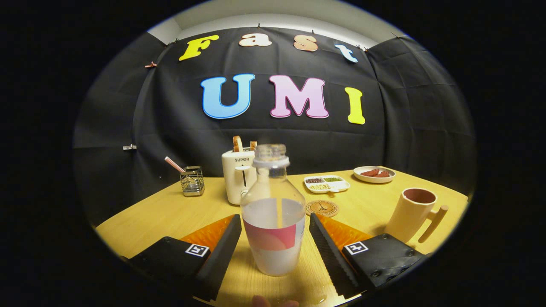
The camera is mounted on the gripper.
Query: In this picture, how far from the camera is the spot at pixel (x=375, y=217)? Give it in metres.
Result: about 0.233 m
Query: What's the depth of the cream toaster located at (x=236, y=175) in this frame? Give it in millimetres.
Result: about 326 mm
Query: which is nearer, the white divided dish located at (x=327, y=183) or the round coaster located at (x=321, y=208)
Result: the round coaster
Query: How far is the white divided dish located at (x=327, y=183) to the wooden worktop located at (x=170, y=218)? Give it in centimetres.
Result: about 50.0 cm
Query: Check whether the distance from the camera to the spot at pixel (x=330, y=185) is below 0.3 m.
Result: nope
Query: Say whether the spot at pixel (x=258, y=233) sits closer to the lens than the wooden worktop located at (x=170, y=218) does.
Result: yep
